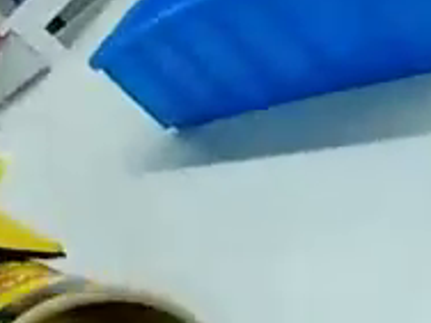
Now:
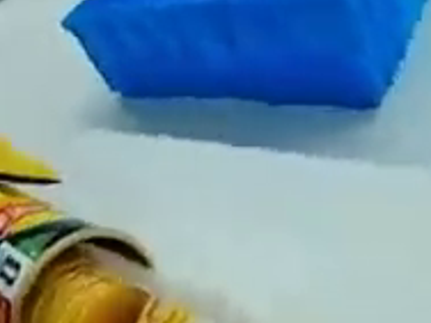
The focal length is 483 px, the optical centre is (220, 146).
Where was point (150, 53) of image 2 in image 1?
[196, 68]
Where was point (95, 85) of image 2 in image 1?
[144, 126]
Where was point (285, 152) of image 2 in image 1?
[386, 139]
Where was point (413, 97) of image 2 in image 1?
out of view
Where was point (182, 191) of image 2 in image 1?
[269, 218]
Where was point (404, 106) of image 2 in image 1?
out of view
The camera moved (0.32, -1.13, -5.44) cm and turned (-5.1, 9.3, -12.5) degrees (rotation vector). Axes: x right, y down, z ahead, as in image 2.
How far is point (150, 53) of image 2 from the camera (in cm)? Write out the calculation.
Same point in image 1: (196, 68)
Lens distortion: small
With the camera's turn undone = (196, 68) rotated by (5.1, -9.3, 12.5) degrees = (139, 9)
Shift in y = 9 - 53 = -44 px
Pixels from centre = 9 - 146 = -137 px
Depth = (focal length * move down - pixels from centre * move ahead) / shift = (483 * (-1.13) - (-137) * (-5.44)) / (-44) = (-545.79 - 745.28) / (-44) = -1291.07 / (-44) = 29.3 cm
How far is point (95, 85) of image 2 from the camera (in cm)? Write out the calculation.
Same point in image 1: (144, 126)
Lens distortion: too large to triangulate
Estimated depth ~ 40.9 cm
